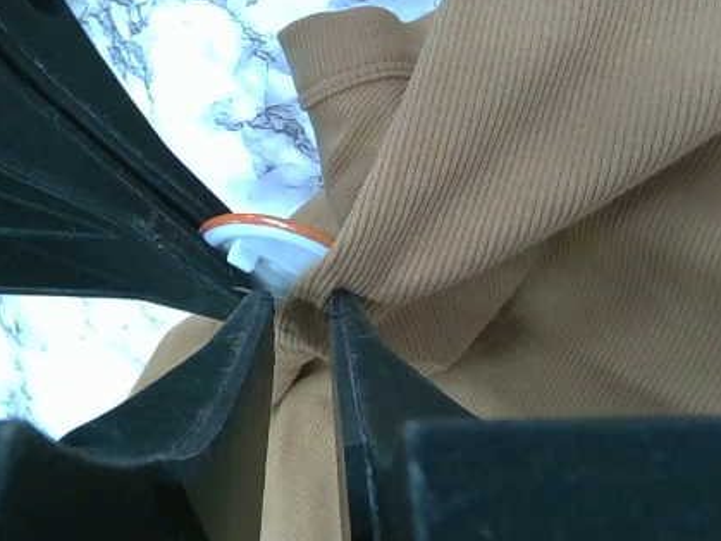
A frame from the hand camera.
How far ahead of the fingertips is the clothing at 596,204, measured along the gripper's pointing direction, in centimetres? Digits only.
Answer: 0.7
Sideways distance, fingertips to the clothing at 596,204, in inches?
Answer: 2.3 right
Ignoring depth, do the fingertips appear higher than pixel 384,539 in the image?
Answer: yes
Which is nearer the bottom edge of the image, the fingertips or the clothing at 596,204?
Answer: the fingertips
